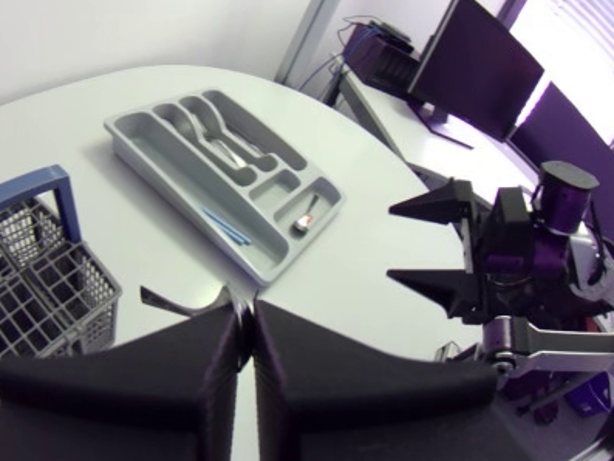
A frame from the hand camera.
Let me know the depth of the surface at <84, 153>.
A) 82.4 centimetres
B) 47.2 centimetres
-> B
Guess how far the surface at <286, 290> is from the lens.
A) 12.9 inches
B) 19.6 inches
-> B
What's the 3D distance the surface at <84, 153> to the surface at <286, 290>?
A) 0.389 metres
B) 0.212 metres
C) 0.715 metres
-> A
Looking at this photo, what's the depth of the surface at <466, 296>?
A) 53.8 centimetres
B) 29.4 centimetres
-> B
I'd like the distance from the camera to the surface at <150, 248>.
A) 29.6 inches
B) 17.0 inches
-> B
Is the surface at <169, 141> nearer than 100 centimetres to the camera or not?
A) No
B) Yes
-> B
